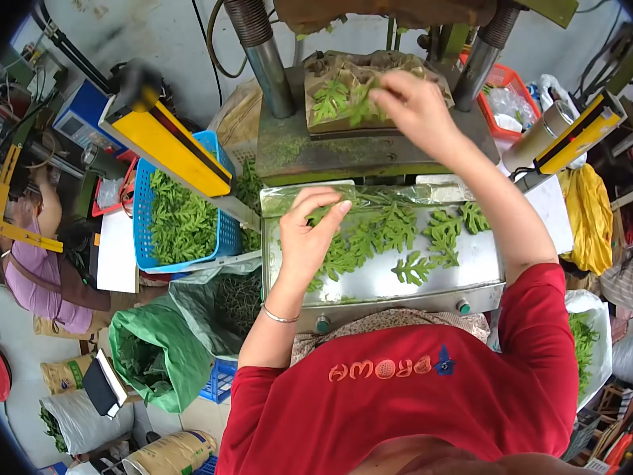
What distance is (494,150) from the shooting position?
364 millimetres

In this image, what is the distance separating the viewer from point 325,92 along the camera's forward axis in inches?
14.11

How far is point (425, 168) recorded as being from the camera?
0.402m

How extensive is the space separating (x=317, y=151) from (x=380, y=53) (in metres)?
0.249

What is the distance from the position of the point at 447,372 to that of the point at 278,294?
0.729 feet

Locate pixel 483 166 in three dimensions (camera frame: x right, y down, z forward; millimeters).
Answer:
(175, -75, 204)

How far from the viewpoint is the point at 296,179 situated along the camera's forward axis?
1.418ft

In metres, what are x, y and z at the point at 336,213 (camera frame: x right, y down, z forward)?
(0.023, -0.027, 0.276)

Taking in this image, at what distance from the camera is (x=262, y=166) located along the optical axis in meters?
0.417

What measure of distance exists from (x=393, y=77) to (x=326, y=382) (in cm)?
33.3

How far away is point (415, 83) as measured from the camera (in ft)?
0.620

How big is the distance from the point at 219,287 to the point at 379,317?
691mm

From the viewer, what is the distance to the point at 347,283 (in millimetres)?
867

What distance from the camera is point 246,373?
30.6cm

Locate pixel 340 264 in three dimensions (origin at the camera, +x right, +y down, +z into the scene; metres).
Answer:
(0.045, 0.051, 0.452)

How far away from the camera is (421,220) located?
46.9 centimetres

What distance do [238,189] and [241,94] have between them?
1.313 ft

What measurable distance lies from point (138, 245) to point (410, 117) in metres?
0.696
